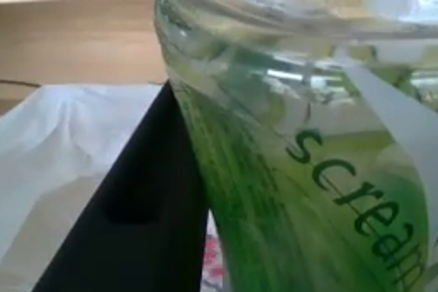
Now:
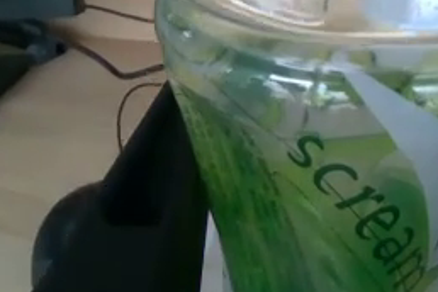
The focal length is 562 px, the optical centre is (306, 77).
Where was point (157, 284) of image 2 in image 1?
on the gripper
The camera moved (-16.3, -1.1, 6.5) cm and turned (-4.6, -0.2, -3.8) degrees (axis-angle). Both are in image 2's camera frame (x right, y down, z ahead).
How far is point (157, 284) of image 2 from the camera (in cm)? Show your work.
Match in image 1: it moves with the camera, so can't triangulate
Estimated depth ~ 7.2 cm
